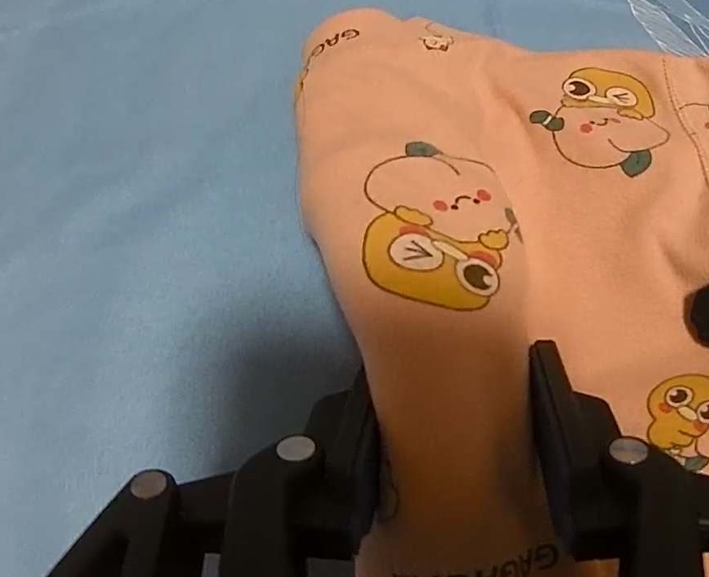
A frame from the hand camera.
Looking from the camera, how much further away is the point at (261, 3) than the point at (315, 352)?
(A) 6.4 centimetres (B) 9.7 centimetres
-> (A) 6.4 centimetres
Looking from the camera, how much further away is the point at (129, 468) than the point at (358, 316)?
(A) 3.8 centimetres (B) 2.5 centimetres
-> (B) 2.5 centimetres
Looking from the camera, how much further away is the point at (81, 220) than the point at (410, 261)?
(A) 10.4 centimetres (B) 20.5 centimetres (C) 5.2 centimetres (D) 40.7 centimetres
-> (C) 5.2 centimetres
